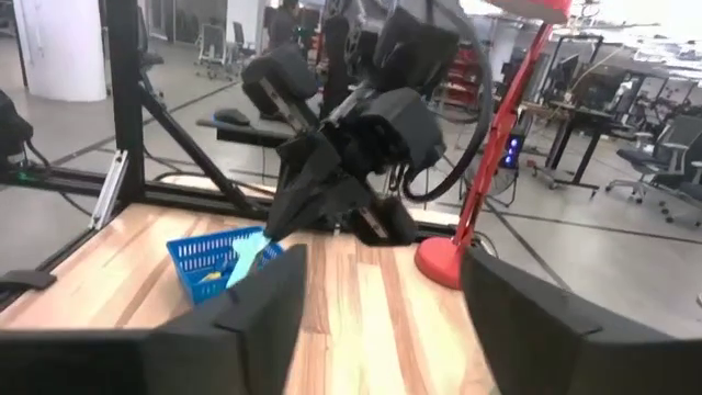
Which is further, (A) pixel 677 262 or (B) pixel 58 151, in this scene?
(A) pixel 677 262

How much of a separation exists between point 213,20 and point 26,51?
183.8cm

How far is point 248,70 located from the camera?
0.25 meters

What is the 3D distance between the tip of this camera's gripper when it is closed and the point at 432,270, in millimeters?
579

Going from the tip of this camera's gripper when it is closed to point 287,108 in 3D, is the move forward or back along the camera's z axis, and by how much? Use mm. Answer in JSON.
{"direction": "forward", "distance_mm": 160}

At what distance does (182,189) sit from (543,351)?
79.4cm

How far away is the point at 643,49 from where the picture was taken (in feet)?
13.12

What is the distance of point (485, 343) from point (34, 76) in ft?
14.04

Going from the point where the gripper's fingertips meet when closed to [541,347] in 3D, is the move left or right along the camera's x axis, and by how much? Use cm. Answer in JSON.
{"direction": "right", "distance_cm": 2.6}

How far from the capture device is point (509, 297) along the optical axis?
3.08 inches

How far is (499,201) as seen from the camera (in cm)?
351.1

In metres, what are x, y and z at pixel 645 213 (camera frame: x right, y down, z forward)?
(3.288, 0.142, 3.985)

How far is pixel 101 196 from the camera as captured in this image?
622mm

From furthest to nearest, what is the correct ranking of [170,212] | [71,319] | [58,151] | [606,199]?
1. [606,199]
2. [58,151]
3. [170,212]
4. [71,319]

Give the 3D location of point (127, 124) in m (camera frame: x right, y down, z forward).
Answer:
(-0.410, -0.138, 0.642)

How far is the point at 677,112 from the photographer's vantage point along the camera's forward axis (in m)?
4.10

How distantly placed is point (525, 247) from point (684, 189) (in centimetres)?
279.9

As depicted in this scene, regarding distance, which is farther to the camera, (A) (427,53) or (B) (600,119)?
(B) (600,119)

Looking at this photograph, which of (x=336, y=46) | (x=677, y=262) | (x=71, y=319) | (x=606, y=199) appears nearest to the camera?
(x=71, y=319)

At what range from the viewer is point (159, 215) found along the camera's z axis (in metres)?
0.68

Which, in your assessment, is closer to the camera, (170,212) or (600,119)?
(170,212)

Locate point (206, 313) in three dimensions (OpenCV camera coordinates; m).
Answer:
(-0.027, 0.020, 0.064)

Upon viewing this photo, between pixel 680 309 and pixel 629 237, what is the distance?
1102 mm

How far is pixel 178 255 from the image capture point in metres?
0.53

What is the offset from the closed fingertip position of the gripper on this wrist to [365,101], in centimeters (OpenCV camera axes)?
(-0.1, -9.9, 17.9)

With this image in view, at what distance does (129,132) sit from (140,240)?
0.675 feet

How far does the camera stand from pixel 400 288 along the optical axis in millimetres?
622
